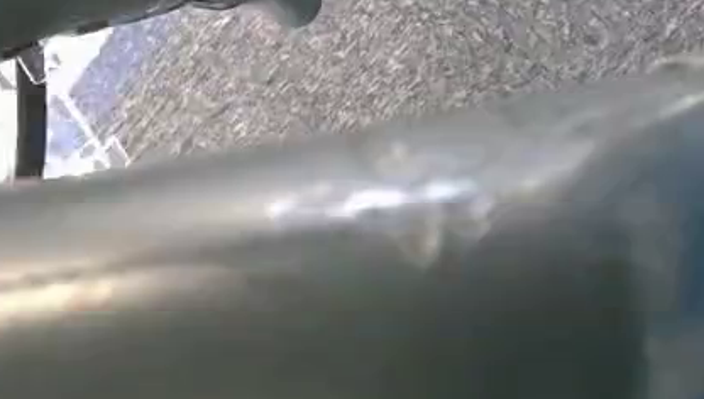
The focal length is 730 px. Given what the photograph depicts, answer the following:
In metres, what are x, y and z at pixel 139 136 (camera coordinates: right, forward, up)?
(-0.208, 0.732, 0.064)

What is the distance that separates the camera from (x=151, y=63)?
744 millimetres

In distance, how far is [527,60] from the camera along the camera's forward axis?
49.9 centimetres

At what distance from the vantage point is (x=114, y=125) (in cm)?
76.0

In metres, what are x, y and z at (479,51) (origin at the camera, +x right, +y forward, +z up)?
(0.095, 0.523, 0.109)

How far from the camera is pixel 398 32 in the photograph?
1.868ft

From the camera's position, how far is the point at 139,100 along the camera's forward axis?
0.742m

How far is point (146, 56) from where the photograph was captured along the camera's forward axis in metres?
0.750

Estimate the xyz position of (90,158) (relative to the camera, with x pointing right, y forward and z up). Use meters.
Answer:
(-0.268, 0.769, 0.044)

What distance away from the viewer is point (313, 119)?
0.603m

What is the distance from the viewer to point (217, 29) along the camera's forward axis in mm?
698

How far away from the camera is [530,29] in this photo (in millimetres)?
502
